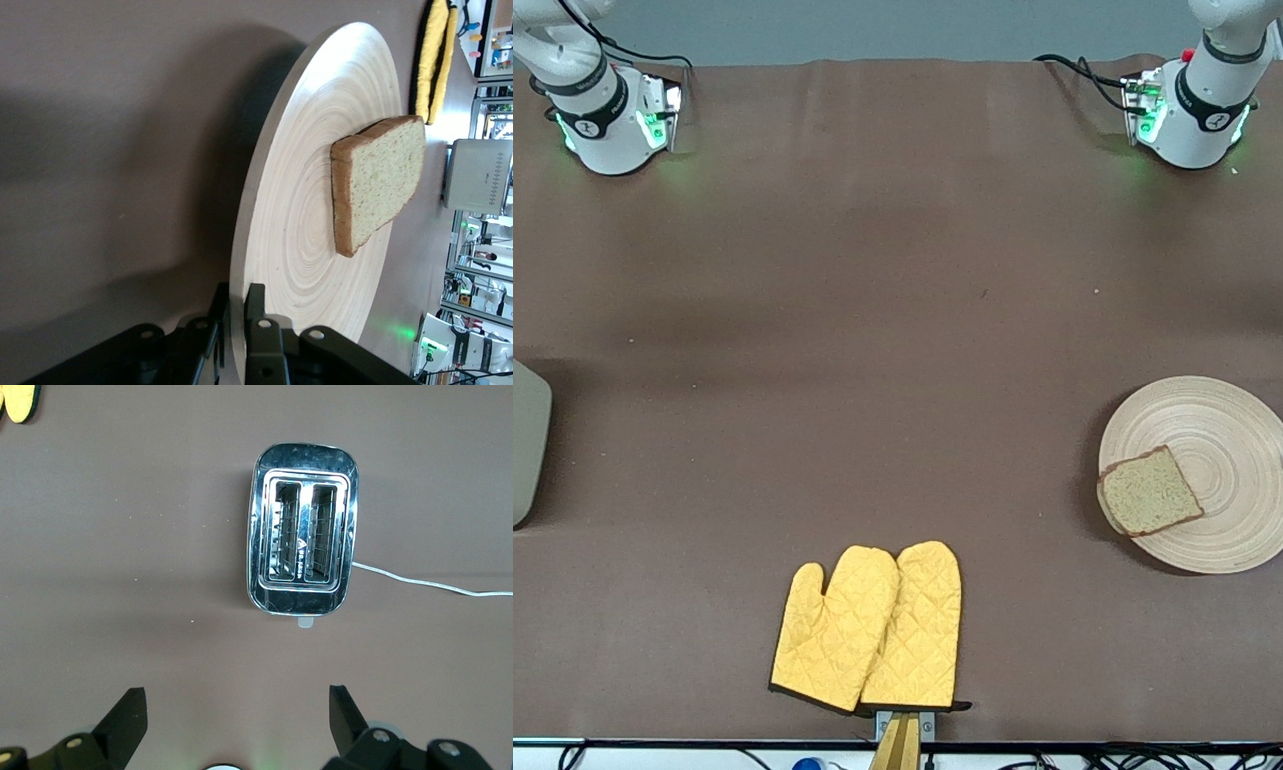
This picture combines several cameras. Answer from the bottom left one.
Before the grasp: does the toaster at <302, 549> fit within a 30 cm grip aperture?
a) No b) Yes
b)

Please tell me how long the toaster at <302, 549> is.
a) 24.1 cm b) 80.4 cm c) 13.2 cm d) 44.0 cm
a)

